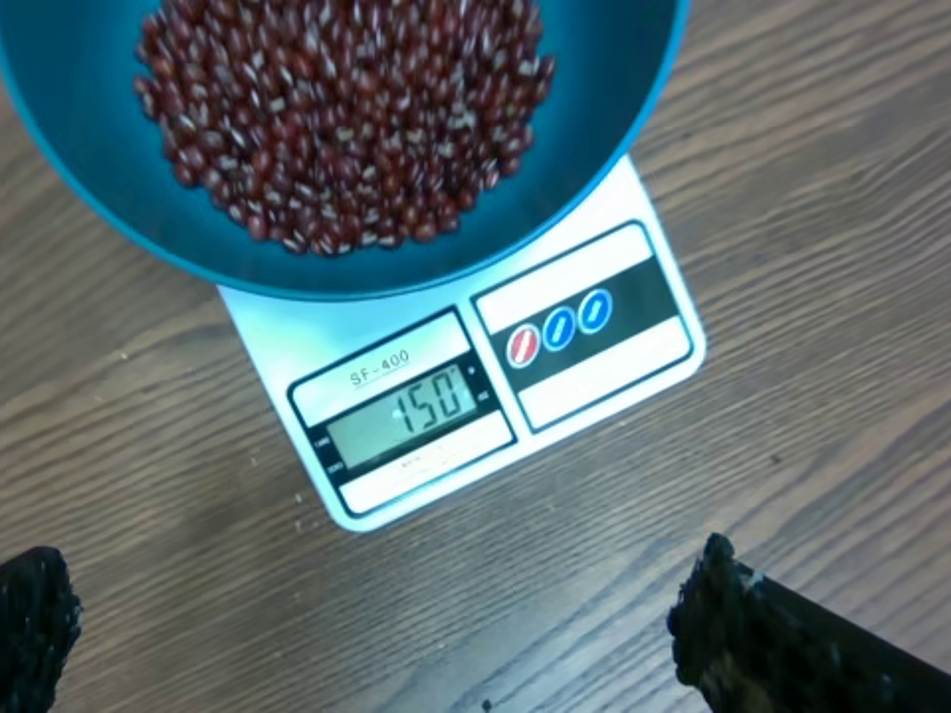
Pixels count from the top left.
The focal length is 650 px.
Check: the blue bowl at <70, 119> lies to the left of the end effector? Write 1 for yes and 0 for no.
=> 1
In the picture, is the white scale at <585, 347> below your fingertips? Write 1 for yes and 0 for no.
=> 0
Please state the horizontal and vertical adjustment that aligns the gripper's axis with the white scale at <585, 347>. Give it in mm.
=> 73 mm right / 28 mm down
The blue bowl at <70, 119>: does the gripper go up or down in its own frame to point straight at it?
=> up
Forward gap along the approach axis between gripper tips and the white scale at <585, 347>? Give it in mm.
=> 143 mm
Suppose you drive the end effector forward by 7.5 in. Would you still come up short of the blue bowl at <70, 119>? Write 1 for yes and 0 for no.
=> 0
